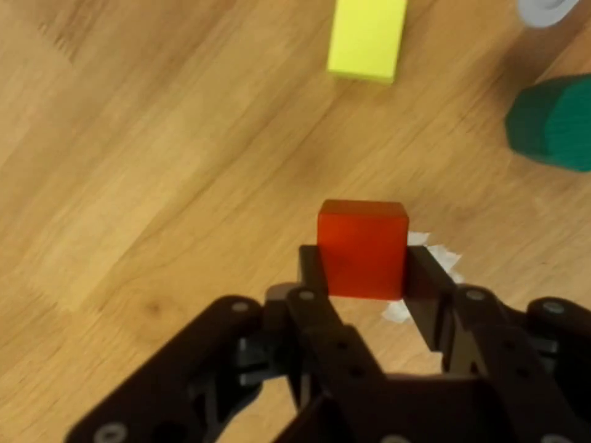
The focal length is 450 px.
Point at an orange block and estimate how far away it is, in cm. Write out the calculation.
Position in the image: (362, 226)
Opposite edges: (318, 246), (405, 252)
Span in the image = sqrt((405 - 318)**2 + (252 - 246)**2) = 87 px
Actual span ~ 3.2 cm
Distance from the camera = focal length * actual span / span in the image = 450 * 3.2 / 87 = 16.6 cm
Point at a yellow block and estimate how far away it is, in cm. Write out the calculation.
Position in the image: (367, 19)
Opposite edges: (331, 31), (399, 41)
Span in the image = sqrt((399 - 331)**2 + (41 - 31)**2) = 69 px
Actual span ~ 2.8 cm
Distance from the camera = focal length * actual span / span in the image = 450 * 2.8 / 69 = 18.3 cm
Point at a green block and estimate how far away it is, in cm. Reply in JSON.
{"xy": [575, 114], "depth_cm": 18.1}
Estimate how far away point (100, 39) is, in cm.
21.8
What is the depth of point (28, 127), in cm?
23.0
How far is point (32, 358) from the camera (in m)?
0.263
